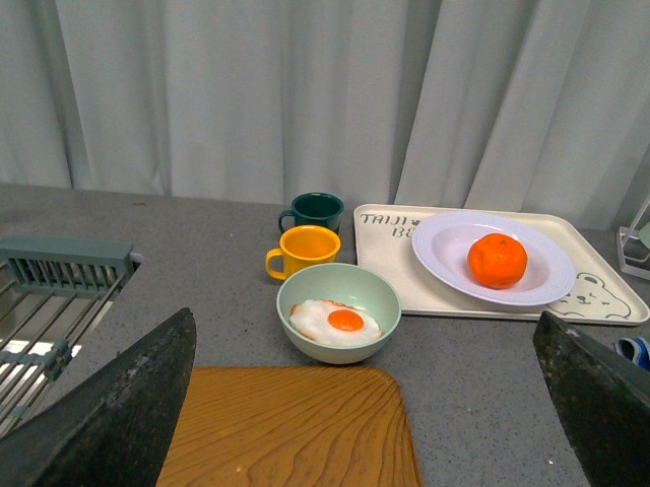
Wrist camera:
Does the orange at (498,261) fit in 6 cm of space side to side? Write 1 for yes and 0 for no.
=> 0
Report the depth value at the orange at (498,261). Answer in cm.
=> 52.4
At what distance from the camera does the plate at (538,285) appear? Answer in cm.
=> 56.1
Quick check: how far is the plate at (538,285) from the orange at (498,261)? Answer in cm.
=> 8.9
